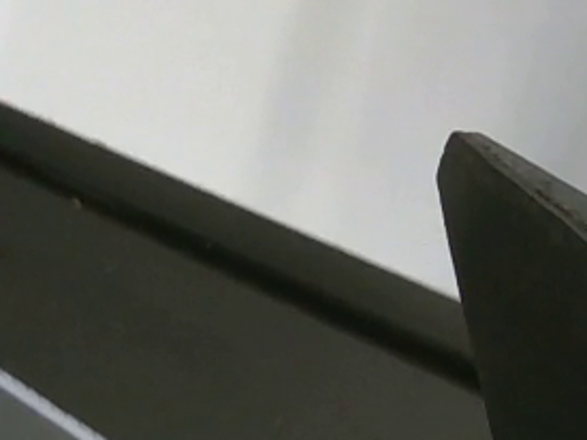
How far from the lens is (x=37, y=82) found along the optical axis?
0.488m

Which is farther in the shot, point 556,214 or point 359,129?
point 359,129

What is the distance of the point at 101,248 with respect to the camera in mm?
461

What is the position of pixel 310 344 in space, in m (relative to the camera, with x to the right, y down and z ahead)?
(0.007, 0.058, 0.404)

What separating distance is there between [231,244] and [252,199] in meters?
0.025

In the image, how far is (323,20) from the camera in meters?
0.407

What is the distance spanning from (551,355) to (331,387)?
0.957 feet

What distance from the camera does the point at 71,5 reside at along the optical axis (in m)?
0.478

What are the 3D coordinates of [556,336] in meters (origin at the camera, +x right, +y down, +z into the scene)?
(0.033, 0.015, 0.112)

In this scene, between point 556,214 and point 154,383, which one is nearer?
point 556,214

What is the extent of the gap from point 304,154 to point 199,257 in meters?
0.078

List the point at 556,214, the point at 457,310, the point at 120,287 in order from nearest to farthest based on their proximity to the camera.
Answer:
the point at 556,214 → the point at 457,310 → the point at 120,287

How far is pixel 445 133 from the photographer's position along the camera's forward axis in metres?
0.379

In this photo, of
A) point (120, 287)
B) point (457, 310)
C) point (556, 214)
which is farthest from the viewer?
point (120, 287)

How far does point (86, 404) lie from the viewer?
46.2cm

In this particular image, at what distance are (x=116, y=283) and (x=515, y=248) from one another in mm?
358

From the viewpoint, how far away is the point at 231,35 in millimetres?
429

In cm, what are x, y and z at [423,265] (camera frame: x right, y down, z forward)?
(5.6, 2.0, 38.1)

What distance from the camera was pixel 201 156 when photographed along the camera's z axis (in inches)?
17.08

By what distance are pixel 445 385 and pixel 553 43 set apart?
0.499 feet

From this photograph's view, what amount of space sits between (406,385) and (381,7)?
173 mm

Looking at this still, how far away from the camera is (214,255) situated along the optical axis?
0.428 m

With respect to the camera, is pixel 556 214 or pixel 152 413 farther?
pixel 152 413
